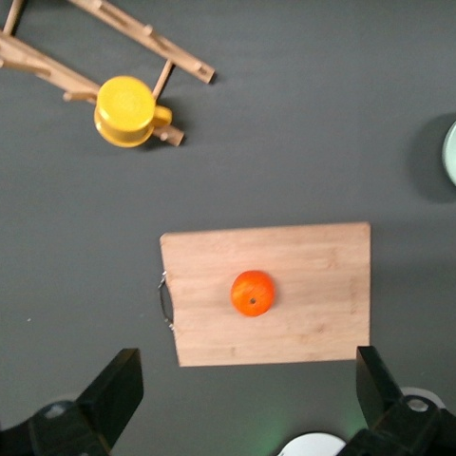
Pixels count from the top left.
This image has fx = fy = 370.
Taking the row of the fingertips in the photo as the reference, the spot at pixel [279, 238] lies above it.
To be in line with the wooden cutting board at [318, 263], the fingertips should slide 81mm to the right.
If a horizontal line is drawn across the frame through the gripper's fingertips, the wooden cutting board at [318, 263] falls above it.
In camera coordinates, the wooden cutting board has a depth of 589mm.
